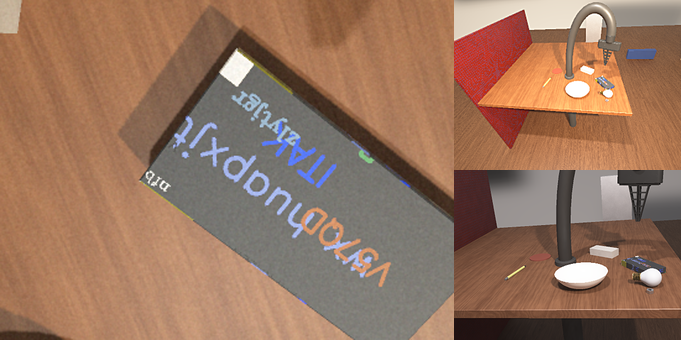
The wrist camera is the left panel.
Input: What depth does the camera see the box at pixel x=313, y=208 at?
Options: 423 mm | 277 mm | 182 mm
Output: 277 mm
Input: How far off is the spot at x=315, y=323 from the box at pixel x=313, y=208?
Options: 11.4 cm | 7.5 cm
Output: 7.5 cm
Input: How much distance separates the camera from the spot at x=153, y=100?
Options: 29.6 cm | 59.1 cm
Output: 29.6 cm
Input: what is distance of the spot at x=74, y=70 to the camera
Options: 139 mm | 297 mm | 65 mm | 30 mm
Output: 297 mm
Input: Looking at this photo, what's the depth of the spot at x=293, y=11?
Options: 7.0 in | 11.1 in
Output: 11.1 in
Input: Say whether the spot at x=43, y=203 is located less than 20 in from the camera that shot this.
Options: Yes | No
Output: Yes
